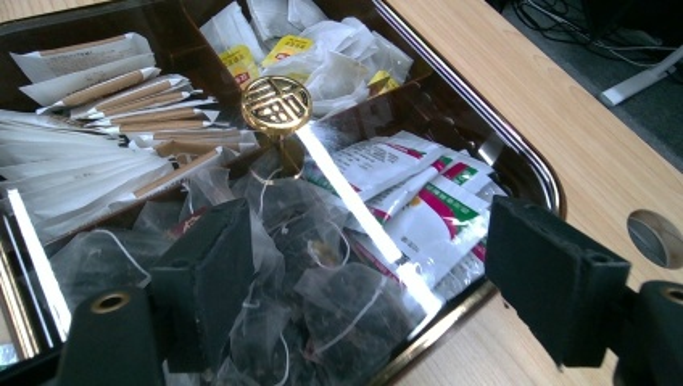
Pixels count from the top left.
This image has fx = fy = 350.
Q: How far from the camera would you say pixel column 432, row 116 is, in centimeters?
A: About 25.7 centimeters.
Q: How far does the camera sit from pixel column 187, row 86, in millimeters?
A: Roughly 217 millimeters from the viewpoint.
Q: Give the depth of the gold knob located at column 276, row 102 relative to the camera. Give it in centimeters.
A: It's 16.2 centimeters away.
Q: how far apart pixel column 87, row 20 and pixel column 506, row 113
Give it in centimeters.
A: It's about 31.5 centimeters.
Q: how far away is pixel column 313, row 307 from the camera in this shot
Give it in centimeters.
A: Around 15.2 centimeters.
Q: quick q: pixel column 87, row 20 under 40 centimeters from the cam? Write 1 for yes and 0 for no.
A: 1
